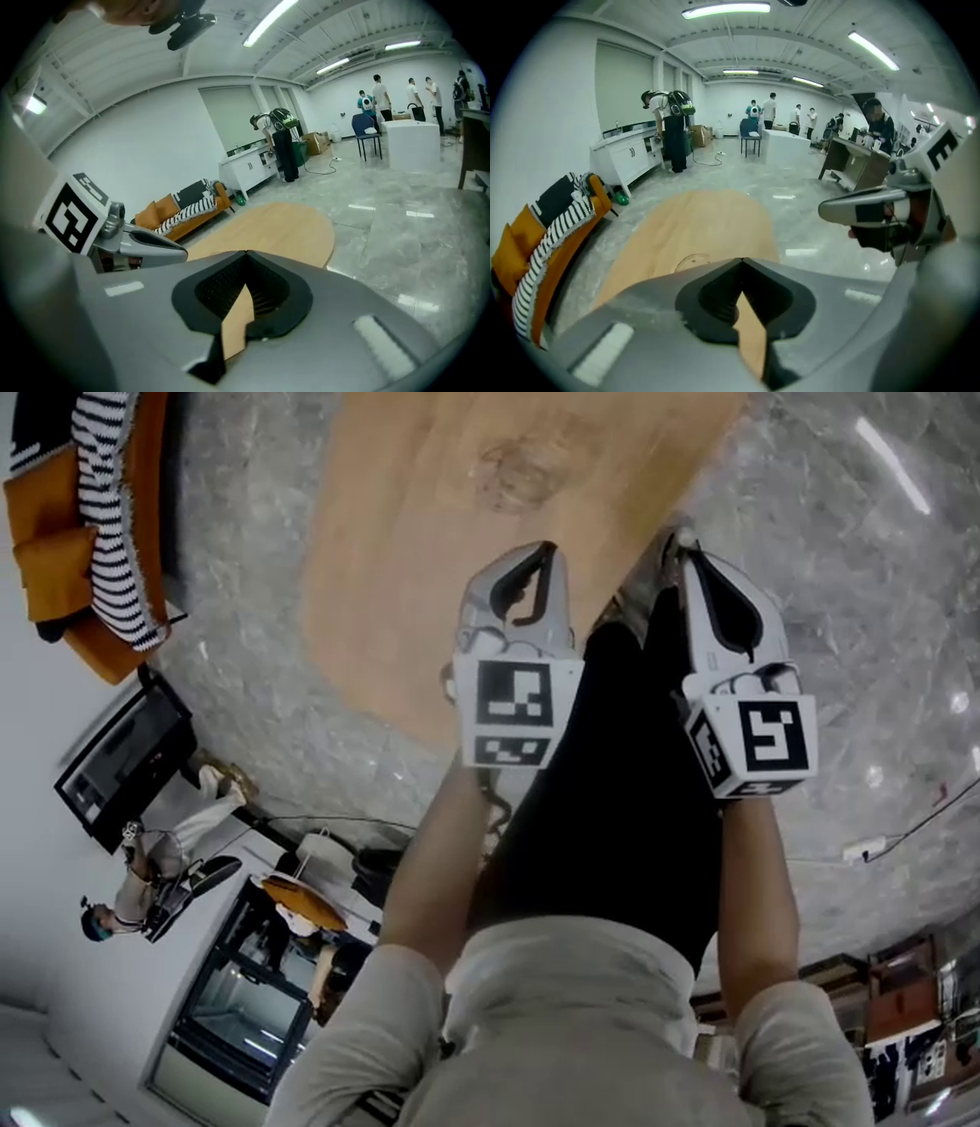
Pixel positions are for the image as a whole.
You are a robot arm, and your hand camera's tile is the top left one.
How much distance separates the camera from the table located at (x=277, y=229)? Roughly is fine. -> 0.42 m
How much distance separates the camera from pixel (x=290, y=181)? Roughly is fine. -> 1.96 m
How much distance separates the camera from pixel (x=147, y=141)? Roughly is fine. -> 1.50 m
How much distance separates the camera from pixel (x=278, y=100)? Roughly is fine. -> 3.03 m
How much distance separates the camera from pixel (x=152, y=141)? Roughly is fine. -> 1.55 m
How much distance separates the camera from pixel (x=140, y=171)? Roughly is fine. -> 1.49 m
